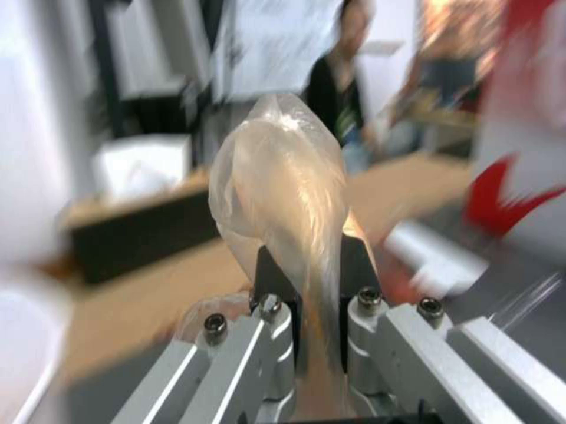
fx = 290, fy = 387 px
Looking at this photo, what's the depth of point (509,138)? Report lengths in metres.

0.431 metres

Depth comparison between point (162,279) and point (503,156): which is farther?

Point (503,156)

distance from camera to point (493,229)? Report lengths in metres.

0.444 metres

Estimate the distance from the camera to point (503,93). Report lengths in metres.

0.431 metres

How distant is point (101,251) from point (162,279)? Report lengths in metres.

0.084 metres

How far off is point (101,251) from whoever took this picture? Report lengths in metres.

0.372 metres

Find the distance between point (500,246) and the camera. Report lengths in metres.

0.408 metres

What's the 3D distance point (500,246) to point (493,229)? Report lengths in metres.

0.042 metres

